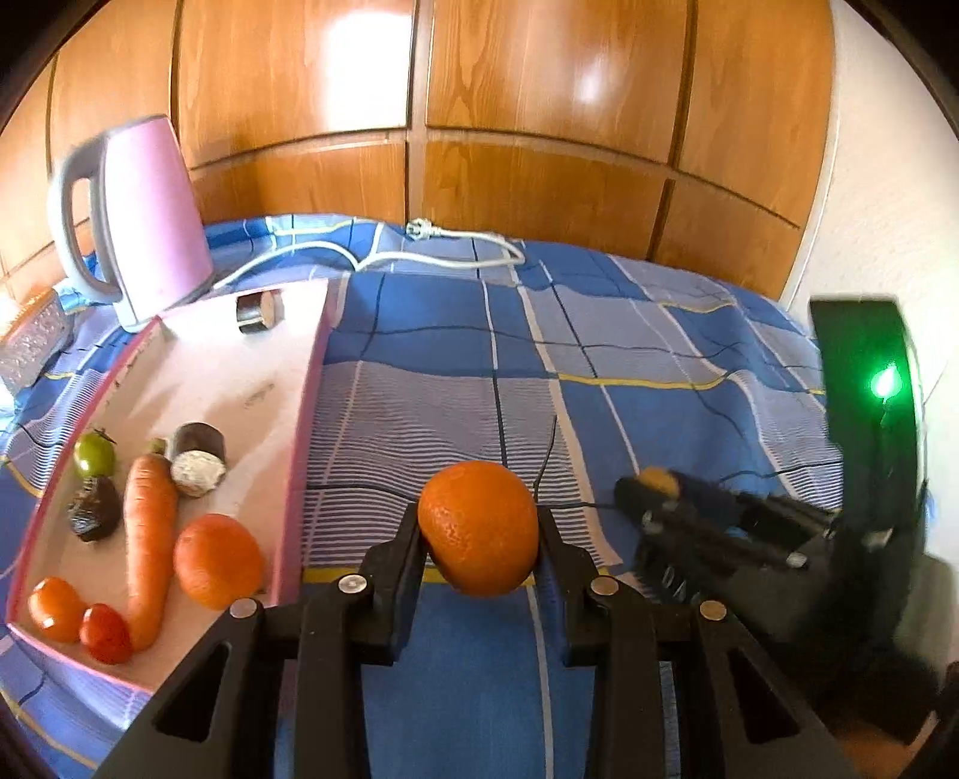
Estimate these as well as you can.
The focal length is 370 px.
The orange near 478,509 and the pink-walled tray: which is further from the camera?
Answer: The pink-walled tray.
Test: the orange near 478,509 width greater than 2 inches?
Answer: No.
